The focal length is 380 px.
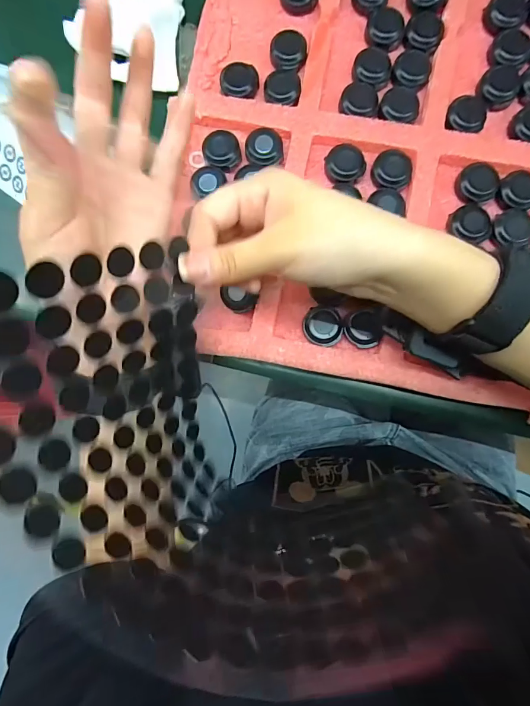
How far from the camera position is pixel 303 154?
29.3 centimetres

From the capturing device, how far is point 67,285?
0.426 ft

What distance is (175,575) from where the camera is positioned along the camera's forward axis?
0.517 feet

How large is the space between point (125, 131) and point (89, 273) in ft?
0.316

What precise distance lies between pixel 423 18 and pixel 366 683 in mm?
420

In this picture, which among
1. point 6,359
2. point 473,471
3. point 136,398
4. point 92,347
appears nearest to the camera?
point 6,359

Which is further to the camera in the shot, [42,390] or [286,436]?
[286,436]

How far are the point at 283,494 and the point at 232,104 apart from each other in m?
0.315

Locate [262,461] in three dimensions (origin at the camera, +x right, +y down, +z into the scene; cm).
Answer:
(-0.2, 12.8, 44.8)

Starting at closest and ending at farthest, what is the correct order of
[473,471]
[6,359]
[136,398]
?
[6,359]
[136,398]
[473,471]

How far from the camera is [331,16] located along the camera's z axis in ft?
0.997

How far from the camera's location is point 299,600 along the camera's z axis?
167 millimetres

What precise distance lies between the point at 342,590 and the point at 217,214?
0.603 ft

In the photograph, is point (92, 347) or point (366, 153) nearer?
point (92, 347)

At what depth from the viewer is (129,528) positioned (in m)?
0.155

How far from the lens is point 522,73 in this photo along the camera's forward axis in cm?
29.6

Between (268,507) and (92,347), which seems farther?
(268,507)

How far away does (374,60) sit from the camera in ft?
0.978

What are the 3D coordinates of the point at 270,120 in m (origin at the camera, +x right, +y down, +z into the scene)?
(0.004, -0.183, 0.298)

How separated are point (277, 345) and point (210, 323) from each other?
5.7 centimetres

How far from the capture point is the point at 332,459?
0.349m

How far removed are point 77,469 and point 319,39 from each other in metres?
0.352

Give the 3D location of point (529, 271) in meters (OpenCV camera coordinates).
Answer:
(0.126, -0.039, 0.180)
